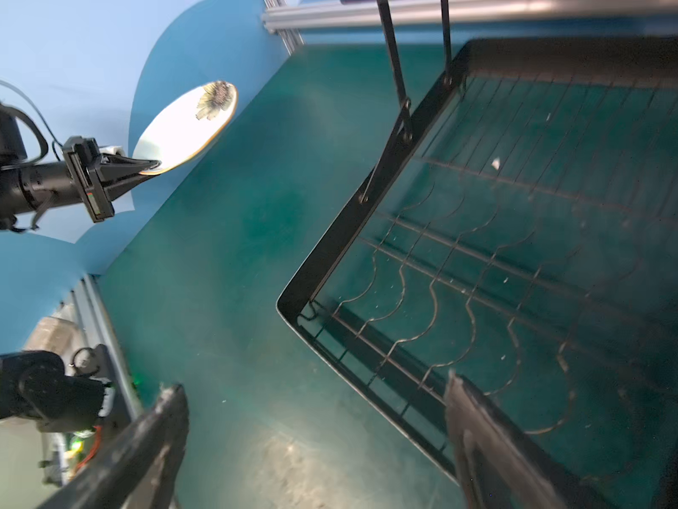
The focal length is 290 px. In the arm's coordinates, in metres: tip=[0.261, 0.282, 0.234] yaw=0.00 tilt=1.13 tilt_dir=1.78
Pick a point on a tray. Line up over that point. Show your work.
Tray: at (339, 238)
Where the gripper would land: (403, 430)
Offset right in the picture ≈ -0.030 m
Offset up in the picture ≈ 0.172 m
Picture right, in the arm's axes = (cos(yaw), sin(yaw)) = (cos(0.00), sin(0.00)) = (1.000, 0.000)
Picture up, in the arm's axes = (-sin(yaw), cos(yaw)) = (0.000, 1.000)
Move = offset right × picture right + offset up × picture up = -0.030 × (1.000, 0.000) + 0.172 × (0.000, 1.000) = (-0.030, 0.172) m
New position = tip + move = (0.261, 0.282) + (-0.030, 0.172) = (0.231, 0.454) m
Distance to move = √((-0.030)² + 0.172²) = 0.175 m
Lined up before moving (within 0.02 m)? 0.175 ≥ 0.02, so no
